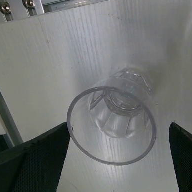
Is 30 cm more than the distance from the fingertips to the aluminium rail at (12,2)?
yes
